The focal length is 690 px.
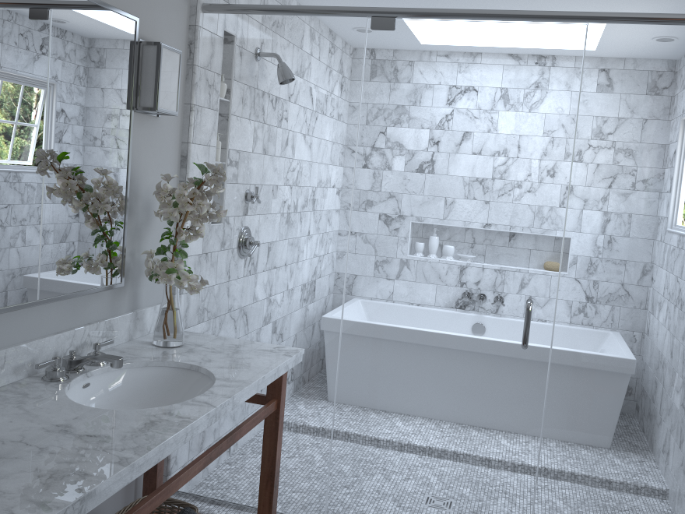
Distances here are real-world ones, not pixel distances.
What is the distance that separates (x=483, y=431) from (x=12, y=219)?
4323 mm

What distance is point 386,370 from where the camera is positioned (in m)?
5.82

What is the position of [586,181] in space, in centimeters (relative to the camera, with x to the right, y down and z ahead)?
(243, -75, 680)

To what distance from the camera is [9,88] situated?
1.92 m

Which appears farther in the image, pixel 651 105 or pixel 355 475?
pixel 651 105

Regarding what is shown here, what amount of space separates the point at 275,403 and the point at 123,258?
0.79m

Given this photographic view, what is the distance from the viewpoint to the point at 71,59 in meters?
2.15

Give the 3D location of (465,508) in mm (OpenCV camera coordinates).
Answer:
(822, 1676, 4625)

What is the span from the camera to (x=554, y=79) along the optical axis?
7258mm

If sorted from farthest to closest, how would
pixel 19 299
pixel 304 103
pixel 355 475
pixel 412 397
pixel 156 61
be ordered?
pixel 304 103
pixel 412 397
pixel 355 475
pixel 156 61
pixel 19 299

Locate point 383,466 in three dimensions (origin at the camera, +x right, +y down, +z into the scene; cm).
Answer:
(30, 153, 507)

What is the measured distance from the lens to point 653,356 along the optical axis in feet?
19.6

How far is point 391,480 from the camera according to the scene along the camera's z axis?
16.1 feet

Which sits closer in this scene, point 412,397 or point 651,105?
point 412,397

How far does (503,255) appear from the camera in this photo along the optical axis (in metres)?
6.70

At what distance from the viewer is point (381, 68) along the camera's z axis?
773cm

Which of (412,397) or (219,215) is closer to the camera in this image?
(219,215)

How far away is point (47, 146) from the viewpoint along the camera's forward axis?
82.4 inches

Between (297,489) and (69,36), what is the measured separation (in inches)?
147

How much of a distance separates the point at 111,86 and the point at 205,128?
3.85 metres

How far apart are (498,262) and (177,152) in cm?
441

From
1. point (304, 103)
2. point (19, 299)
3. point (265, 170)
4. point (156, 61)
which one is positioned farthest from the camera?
point (304, 103)

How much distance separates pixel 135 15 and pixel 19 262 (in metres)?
1.01
